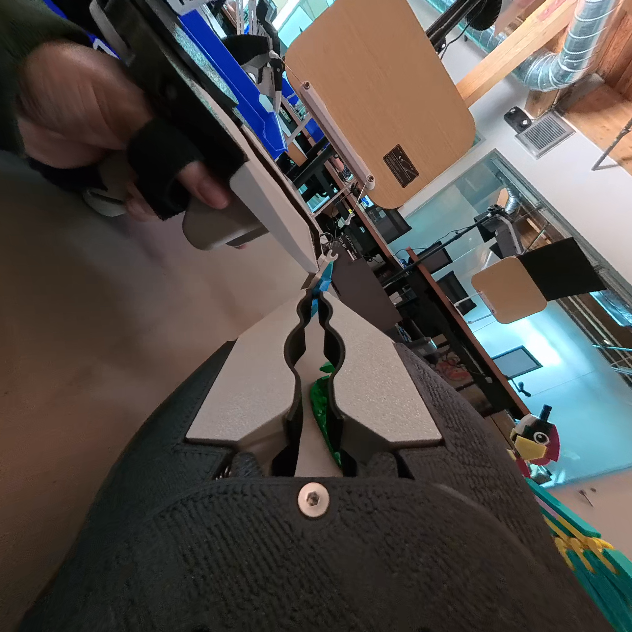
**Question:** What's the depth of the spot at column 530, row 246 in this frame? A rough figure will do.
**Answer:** 4.1m.

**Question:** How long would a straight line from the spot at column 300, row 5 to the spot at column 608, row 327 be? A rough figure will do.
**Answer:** 5.8m.

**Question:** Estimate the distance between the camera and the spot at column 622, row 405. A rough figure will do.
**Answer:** 2.8m.

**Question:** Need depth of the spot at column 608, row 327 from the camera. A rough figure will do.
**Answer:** 3.3m.

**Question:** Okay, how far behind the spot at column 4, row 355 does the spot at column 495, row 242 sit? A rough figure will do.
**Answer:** 1.6m.

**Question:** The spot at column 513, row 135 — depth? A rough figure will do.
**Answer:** 3.3m.

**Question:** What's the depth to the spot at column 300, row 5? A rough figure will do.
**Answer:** 3.6m.

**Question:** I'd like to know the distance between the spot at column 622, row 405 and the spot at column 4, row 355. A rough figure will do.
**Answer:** 4.4m.

